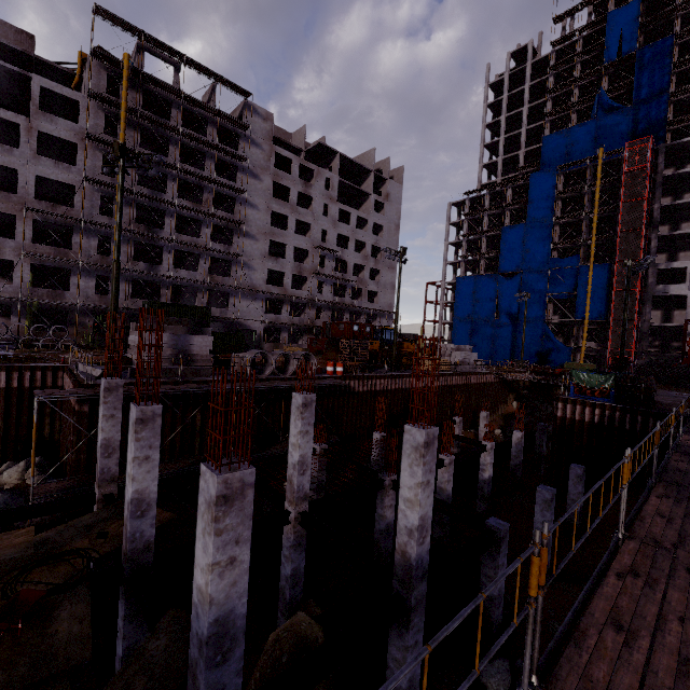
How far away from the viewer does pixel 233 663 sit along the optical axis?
5.18 meters

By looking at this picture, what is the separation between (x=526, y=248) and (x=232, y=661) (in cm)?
6397

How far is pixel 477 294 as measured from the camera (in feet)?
206

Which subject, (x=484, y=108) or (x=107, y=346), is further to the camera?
(x=484, y=108)

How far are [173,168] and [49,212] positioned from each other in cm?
1308

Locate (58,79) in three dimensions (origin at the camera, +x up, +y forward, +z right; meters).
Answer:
(28.28, 36.72, -30.47)

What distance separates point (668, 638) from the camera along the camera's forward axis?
3559 mm

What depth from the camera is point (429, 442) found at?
8367mm

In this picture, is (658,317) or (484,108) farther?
(484,108)

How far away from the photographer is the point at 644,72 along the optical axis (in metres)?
49.7

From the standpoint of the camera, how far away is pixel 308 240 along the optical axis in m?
51.9

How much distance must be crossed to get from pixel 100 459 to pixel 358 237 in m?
52.7

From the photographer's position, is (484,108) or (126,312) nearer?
(126,312)

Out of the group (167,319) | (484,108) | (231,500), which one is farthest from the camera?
(484,108)

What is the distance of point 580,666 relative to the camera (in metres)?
3.18

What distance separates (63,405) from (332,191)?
46.2 meters

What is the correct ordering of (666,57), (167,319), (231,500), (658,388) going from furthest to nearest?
1. (666,57)
2. (658,388)
3. (167,319)
4. (231,500)

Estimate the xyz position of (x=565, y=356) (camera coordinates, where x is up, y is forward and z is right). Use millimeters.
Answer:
(-1707, 52031, 33251)

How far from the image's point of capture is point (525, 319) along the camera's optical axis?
50781mm

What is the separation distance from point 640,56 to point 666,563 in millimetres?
74348

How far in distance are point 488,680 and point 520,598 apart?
441 centimetres

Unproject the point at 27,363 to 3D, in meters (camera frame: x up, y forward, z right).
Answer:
(-1.13, 20.59, -18.95)

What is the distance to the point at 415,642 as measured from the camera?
8492 mm
